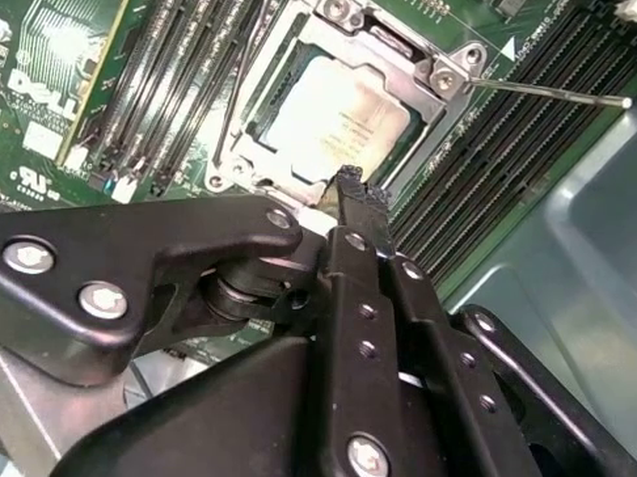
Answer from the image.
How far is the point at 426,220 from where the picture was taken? 22.1 cm, roughly.
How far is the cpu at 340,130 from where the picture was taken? 19.4 cm, roughly.
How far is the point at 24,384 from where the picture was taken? 6.6 cm, roughly.
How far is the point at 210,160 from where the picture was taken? 20.7 cm, roughly.
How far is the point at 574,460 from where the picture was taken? 9.3 cm, roughly.
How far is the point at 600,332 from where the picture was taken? 16.6 cm, roughly.
